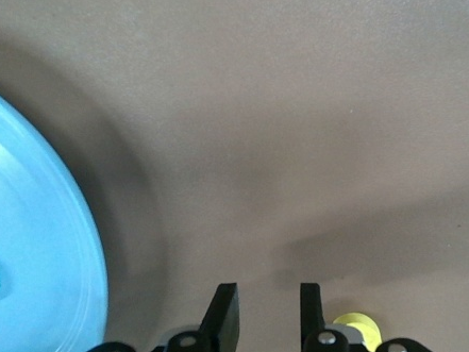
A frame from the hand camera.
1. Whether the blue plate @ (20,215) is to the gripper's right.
No
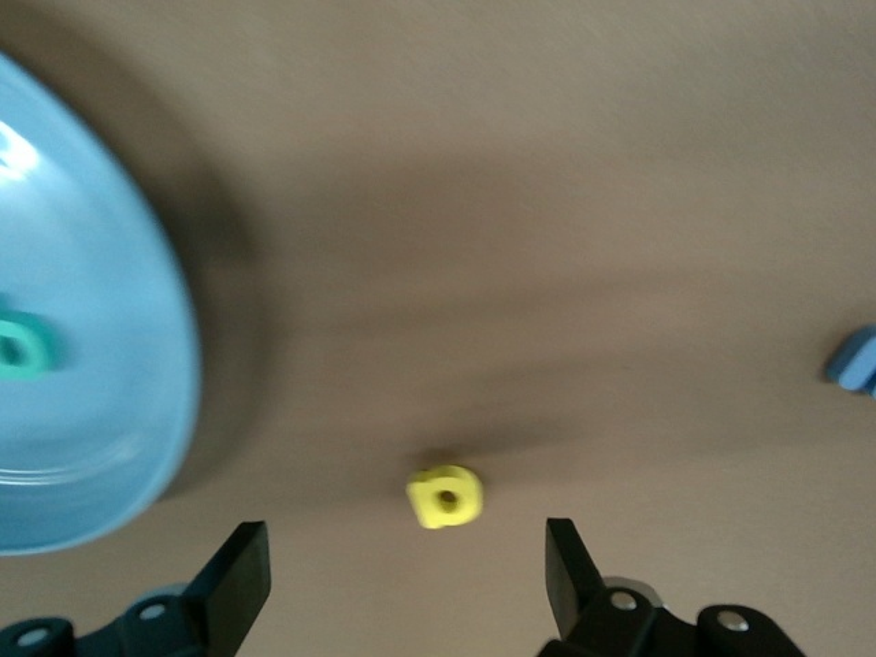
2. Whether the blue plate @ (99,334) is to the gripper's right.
No
